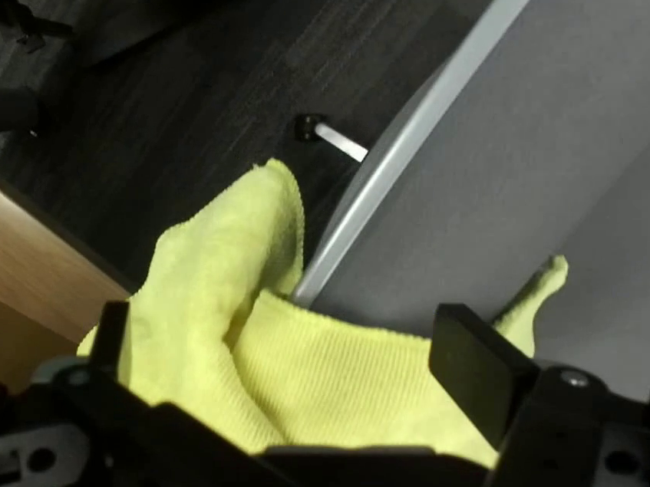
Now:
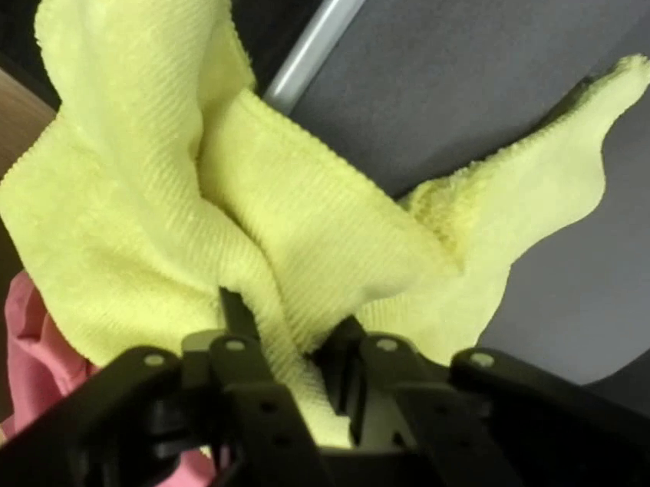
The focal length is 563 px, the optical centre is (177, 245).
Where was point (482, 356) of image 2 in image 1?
on the gripper
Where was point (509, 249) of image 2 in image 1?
hidden
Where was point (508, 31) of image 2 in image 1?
[461, 254]
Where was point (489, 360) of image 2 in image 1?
on the gripper
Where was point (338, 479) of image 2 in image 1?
on the gripper
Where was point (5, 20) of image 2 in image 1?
[53, 183]
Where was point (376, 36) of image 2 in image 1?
[369, 256]
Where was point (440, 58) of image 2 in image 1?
[416, 271]
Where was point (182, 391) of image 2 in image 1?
on the gripper
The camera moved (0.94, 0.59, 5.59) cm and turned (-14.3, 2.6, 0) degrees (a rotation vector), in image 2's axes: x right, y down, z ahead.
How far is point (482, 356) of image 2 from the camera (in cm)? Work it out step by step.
In image 1: it moves with the camera, so can't triangulate
Depth ≈ 12.2 cm
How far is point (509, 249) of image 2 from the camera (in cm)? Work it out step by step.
In image 1: hidden, so can't triangulate
Depth ≈ 15.7 cm
